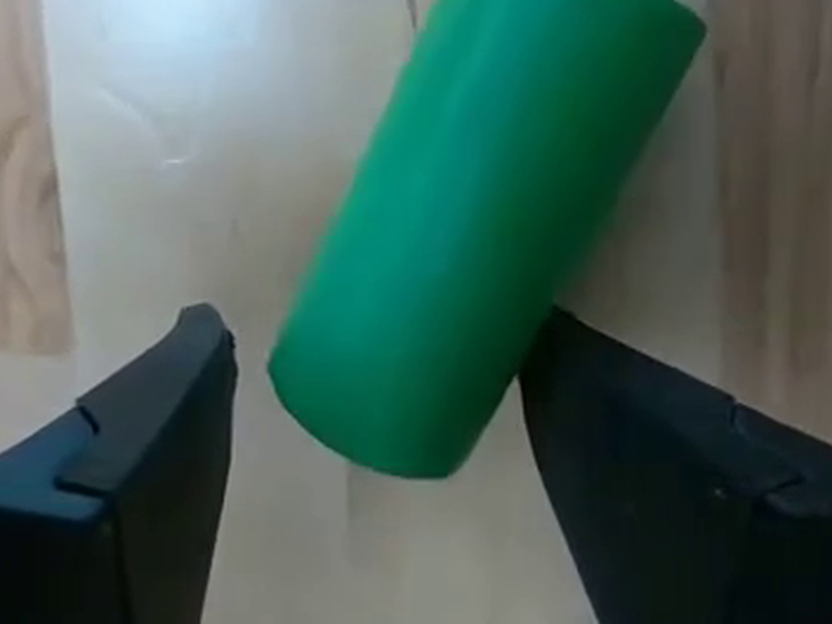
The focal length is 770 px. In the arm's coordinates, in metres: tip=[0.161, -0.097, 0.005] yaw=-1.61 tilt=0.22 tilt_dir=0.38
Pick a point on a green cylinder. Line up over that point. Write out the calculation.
Green cylinder: at (481, 201)
Where the gripper would land: (375, 347)
Gap right in the picture ~ 0.011 m
Gap up in the picture ~ 0.024 m
Picture right, in the arm's axes = (cos(yaw), sin(yaw)) = (cos(-1.61), sin(-1.61)) = (-0.039, -0.999)
Picture up, in the arm's axes = (-sin(yaw), cos(yaw)) = (0.999, -0.039)
Move = gap right * picture right + gap up * picture up = 0.011 * (-0.039, -0.999) + 0.024 * (0.999, -0.039) = (0.024, -0.012) m
Goal = tip + move = (0.161, -0.097) + (0.024, -0.012) = (0.185, -0.109) m
Length of the move = sqrt(0.024**2 + (-0.012)**2) = 0.027 m
Lined up before the move (within 0.02 m)? 0.027 >= 0.02, so no
